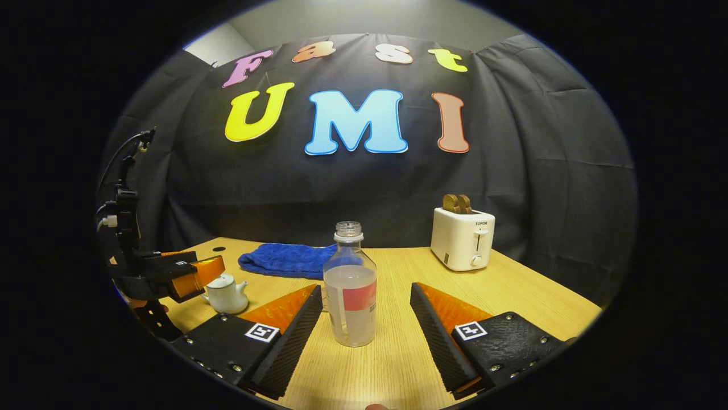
- Work out how far point x=394, y=322 is from point x=331, y=89.
A: 286 cm
B: 538 cm
C: 152 cm
D: 81 cm
- D
- Work out how far point x=285, y=83 is from point x=481, y=218.
A: 41 cm
B: 19 cm
C: 9 cm
D: 90 cm
- D
- Work out how far point x=373, y=257 is from point x=466, y=330.
A: 147 cm
B: 48 cm
C: 84 cm
D: 258 cm
- B
- I'm trying to figure out if point x=394, y=322 or point x=414, y=191 is closer to the camera. Which?
A: point x=394, y=322
B: point x=414, y=191
- A
